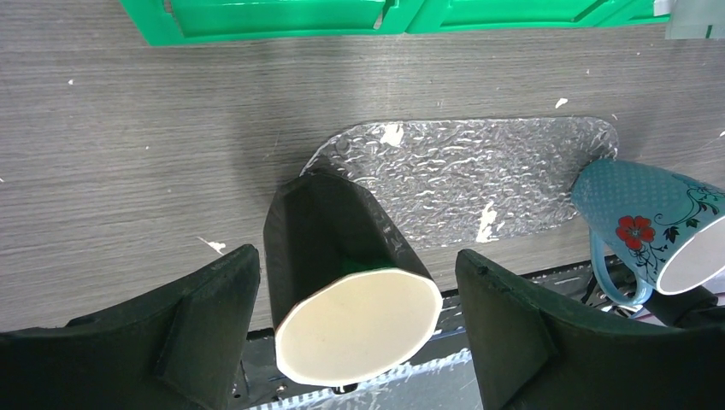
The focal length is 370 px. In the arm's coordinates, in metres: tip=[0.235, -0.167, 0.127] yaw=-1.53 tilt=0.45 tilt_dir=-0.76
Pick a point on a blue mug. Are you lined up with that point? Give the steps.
Blue mug: pixel (653, 211)
Going straight down, the gripper lands at: (301, 146)
Offset right in the picture ≈ 0.234 m
Offset up in the picture ≈ -0.049 m
Picture right, in the arm's axes = (cos(yaw), sin(yaw)) = (cos(-1.53), sin(-1.53)) = (0.041, -0.999)
Picture up, in the arm's axes = (-sin(yaw), cos(yaw)) = (0.999, 0.041)
Move = offset right × picture right + offset up × picture up = 0.234 × (0.041, -0.999) + (-0.049) × (0.999, 0.041) = (-0.039, -0.236) m
Target = tip + move = (0.235, -0.167) + (-0.039, -0.236) = (0.196, -0.403) m
Distance to move = √((-0.039)² + (-0.236)²) = 0.239 m
Lined up (within 0.02 m)? 0.239 ≥ 0.02, so no
